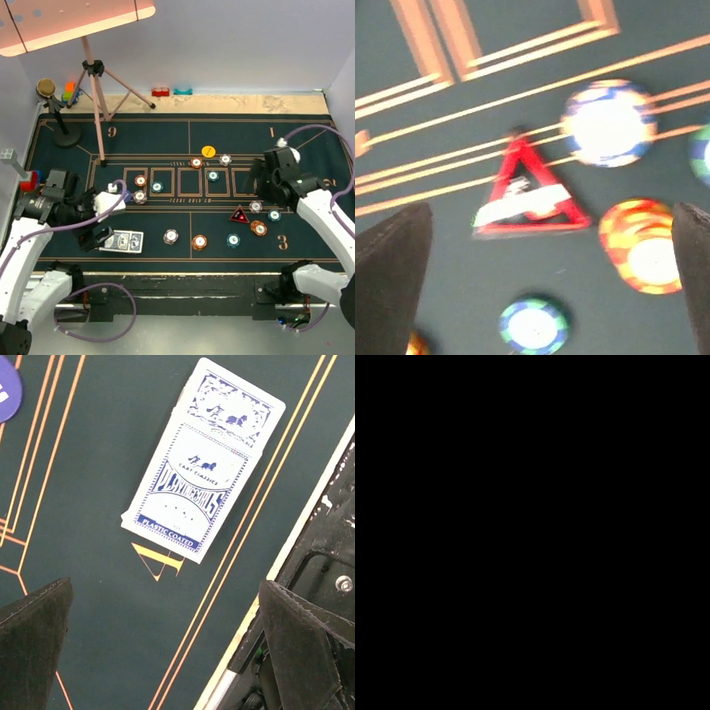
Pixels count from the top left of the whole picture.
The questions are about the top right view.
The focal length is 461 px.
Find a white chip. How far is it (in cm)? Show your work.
Position in the image: (608, 122)
Edges: (563, 134), (654, 113)
Size in the image = sqrt((654 - 563)^2 + (134 - 113)^2) = 93 px
Real size: about 4.5 cm
Distance = focal length * real size / size in the image = 461 * 4.5 / 93 = 22.3 cm
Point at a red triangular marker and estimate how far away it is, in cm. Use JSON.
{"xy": [530, 193], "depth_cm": 24.9}
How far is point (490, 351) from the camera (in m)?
0.302
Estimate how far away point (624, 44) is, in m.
0.220
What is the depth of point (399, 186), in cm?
27.4
